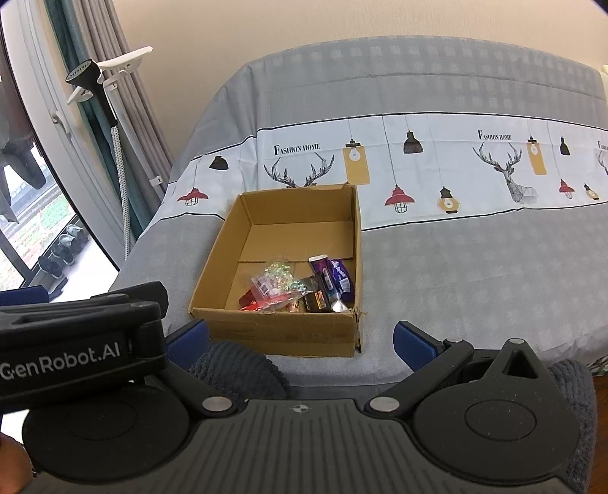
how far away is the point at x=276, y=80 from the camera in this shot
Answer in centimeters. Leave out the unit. 73.4
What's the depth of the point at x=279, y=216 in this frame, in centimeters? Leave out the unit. 70.6
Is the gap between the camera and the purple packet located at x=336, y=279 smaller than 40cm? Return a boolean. False
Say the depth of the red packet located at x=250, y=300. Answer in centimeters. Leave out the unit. 54.3
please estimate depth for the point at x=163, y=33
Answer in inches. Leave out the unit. 29.2
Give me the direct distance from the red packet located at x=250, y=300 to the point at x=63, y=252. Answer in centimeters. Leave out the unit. 234.0
